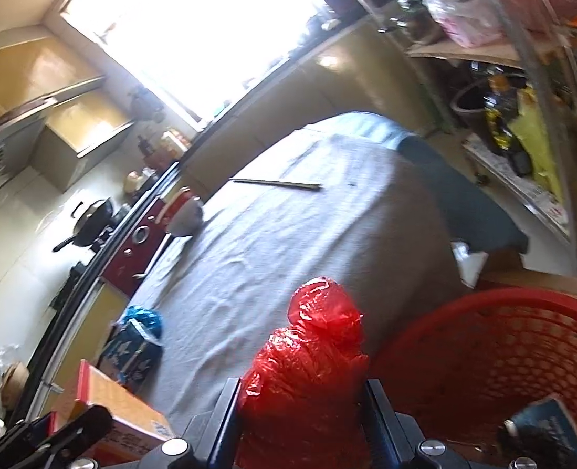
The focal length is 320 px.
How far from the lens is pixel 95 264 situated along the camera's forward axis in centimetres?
99.2

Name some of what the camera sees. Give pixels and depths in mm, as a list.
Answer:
- crumpled red plastic bag (310, 377): 91 mm

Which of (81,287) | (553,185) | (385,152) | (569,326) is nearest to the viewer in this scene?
(569,326)

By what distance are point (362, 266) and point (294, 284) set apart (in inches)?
2.82

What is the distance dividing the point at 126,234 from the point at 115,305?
1.062 feet

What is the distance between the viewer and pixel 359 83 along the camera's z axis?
1.457 metres

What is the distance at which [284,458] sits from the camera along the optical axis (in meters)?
0.092

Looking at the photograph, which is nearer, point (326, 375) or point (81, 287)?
point (326, 375)

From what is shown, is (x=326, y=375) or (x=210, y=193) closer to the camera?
(x=326, y=375)

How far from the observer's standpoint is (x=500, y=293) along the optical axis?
193mm

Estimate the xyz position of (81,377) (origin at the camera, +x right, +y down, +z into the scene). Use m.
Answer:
(-0.130, 0.080, 0.154)

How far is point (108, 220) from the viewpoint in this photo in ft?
4.654

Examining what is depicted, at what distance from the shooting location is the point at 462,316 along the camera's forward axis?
210mm

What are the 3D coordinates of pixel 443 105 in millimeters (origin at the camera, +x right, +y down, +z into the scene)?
(509, -463, 951)

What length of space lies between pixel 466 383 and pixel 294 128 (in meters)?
1.559

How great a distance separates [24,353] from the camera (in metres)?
0.995

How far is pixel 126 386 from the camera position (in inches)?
16.09

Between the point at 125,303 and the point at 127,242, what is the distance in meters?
0.266
